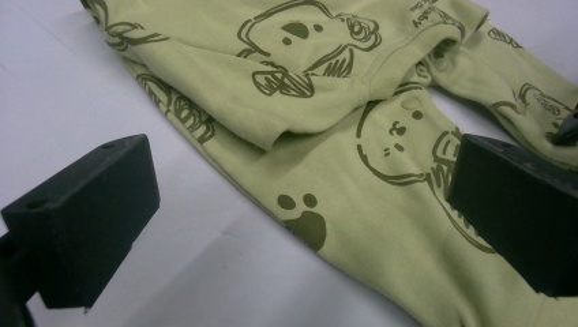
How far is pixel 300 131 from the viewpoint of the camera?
140 millimetres

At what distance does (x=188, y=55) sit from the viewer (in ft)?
0.48

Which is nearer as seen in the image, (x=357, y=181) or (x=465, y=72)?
(x=357, y=181)

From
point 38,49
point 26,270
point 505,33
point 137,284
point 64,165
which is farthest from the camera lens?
point 505,33

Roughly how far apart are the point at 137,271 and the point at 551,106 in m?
0.24

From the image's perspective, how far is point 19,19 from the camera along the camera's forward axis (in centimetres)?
17.2

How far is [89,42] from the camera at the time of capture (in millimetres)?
170

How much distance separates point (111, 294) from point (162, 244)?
23 millimetres

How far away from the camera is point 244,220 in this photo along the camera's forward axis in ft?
0.41

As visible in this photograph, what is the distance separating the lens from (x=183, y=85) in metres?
0.14

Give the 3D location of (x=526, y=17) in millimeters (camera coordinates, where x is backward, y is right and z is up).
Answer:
(-264, 214, 132)

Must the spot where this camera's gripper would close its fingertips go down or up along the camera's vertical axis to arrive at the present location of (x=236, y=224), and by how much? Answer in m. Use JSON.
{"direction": "down", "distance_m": 0.030}

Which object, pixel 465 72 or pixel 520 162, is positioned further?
pixel 465 72

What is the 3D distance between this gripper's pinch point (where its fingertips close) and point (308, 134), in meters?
0.04

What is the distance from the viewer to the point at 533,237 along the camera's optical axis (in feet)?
0.18

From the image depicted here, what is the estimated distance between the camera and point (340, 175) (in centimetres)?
14.0

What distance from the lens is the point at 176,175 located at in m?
0.13

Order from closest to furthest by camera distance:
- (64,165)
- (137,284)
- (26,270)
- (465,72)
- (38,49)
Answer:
(26,270)
(137,284)
(64,165)
(38,49)
(465,72)

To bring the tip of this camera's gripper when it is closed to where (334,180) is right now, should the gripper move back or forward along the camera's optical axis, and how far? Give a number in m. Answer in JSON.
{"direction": "forward", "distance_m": 0.031}

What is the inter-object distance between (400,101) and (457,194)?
0.10m

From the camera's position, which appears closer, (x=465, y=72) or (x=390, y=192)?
(x=390, y=192)

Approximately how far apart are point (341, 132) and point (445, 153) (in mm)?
52

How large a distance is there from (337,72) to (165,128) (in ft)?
0.31

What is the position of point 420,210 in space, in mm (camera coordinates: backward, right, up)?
(-131, 58, -21)

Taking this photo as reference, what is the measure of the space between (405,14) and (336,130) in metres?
0.11

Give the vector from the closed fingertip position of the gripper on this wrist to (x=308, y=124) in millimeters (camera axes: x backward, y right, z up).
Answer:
(-37, 5, 15)

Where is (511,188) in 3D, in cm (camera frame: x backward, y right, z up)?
(-6.1, 4.6, -0.5)
